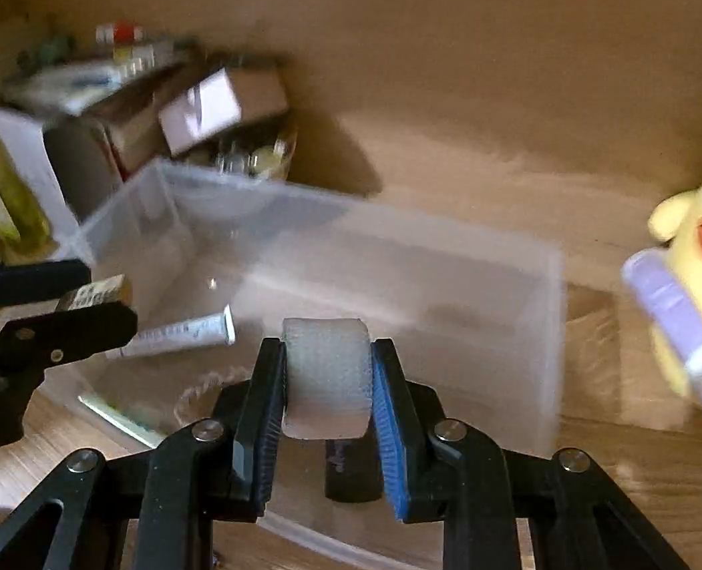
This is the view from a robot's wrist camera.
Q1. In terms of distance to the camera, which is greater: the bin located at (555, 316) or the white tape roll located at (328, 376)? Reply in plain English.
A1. My answer is the bin.

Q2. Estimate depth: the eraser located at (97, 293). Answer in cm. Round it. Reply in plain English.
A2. About 15 cm.

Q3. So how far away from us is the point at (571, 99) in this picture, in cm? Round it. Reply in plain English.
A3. Depth: 23 cm.

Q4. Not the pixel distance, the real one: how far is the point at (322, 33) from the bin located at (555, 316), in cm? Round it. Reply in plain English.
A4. Best guess: 24 cm.

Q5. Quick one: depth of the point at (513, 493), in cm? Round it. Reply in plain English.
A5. Roughly 7 cm from the viewpoint.

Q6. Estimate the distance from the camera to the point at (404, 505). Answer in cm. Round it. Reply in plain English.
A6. 7 cm or so.

